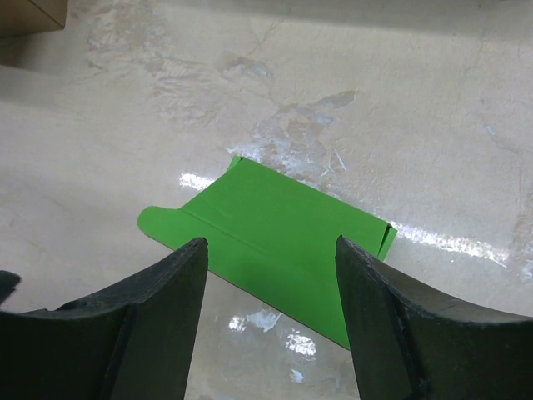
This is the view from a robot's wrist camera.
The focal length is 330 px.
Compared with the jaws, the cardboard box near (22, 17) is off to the left.
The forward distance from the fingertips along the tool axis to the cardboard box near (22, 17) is 265 mm.
